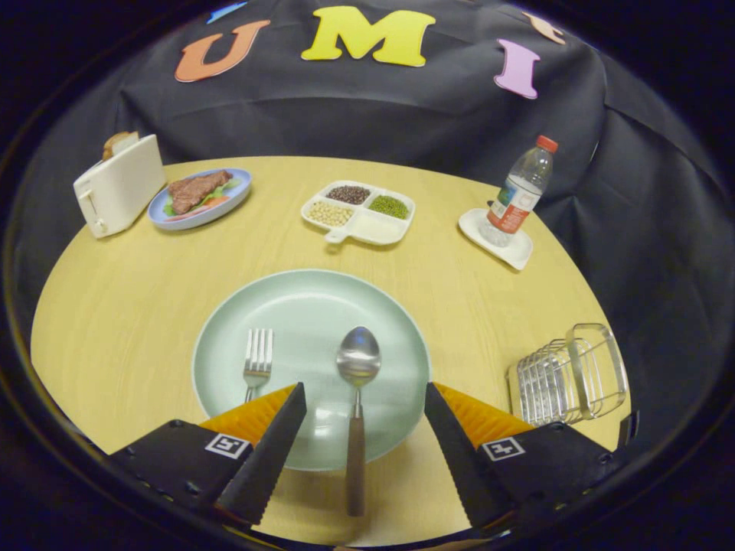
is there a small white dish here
yes

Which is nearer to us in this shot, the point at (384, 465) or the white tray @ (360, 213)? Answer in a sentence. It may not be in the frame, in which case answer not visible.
Weighing the point at (384, 465) against the white tray @ (360, 213) for camera distance, the nearer is the point at (384, 465).

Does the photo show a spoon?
yes

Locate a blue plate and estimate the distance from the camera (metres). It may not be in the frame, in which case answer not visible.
(200, 200), 0.32 m

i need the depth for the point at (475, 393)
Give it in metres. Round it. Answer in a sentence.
Judging by eye, the point at (475, 393) is 0.19 m from the camera.

